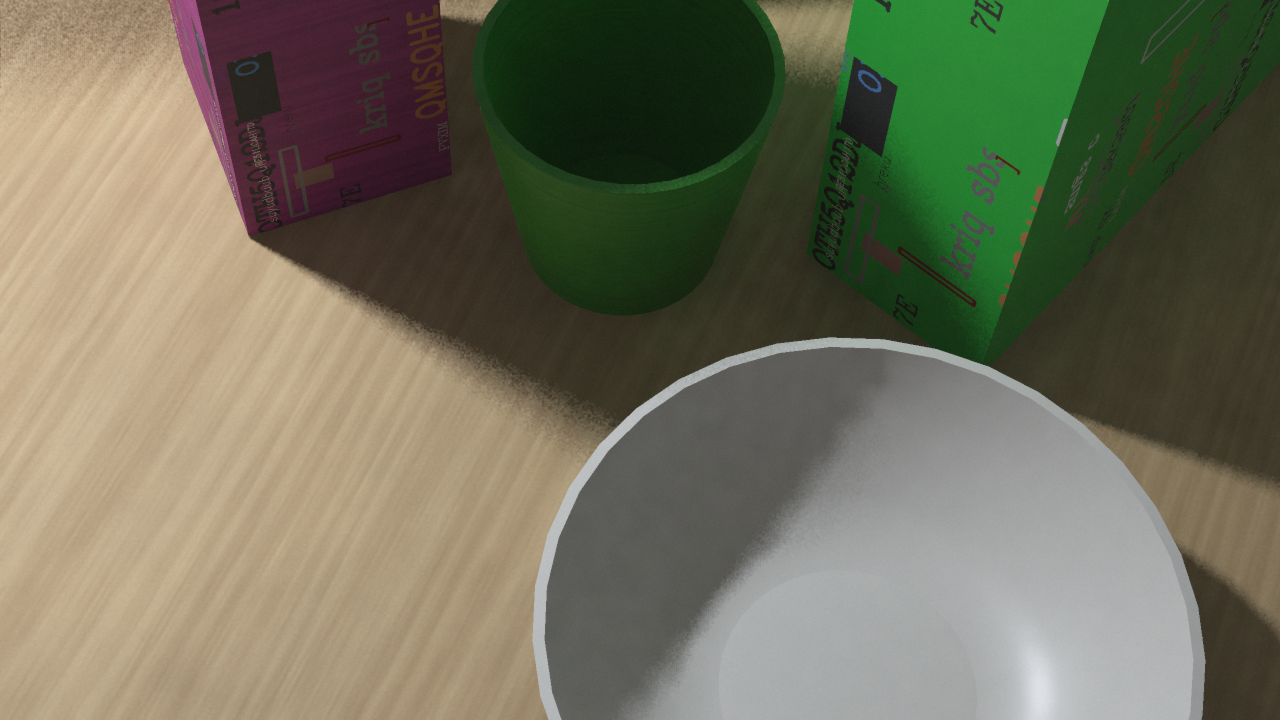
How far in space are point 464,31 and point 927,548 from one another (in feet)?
0.762

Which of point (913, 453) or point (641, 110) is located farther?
point (641, 110)

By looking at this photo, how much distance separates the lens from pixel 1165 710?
51.3 cm

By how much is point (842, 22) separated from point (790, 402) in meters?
0.169

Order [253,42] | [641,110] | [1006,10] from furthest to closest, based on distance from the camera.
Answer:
[641,110] → [253,42] → [1006,10]

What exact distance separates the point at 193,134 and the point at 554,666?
9.11 inches

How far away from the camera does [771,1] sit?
0.678 meters

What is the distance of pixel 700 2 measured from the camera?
1.920 ft

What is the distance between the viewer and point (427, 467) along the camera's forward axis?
58.4 cm

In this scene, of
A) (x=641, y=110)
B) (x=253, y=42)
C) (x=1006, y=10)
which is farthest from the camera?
(x=641, y=110)

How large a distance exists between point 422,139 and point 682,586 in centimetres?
16.0

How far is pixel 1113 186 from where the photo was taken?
1.926 ft

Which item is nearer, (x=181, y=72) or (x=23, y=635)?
(x=23, y=635)

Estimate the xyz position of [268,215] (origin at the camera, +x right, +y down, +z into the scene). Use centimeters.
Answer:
(-11.2, -4.4, 61.6)

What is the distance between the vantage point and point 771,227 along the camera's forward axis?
24.84 inches

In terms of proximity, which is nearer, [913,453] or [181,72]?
[913,453]

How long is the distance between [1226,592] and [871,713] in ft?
0.360

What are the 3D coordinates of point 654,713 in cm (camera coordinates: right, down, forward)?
(0.4, 9.3, 53.7)

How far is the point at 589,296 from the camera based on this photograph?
0.603 m

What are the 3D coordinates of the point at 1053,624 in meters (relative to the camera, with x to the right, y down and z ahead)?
(0.111, 0.071, 0.551)

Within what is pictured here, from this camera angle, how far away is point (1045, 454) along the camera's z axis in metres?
0.552

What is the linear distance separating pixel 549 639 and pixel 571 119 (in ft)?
0.593

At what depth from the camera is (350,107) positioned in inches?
23.21
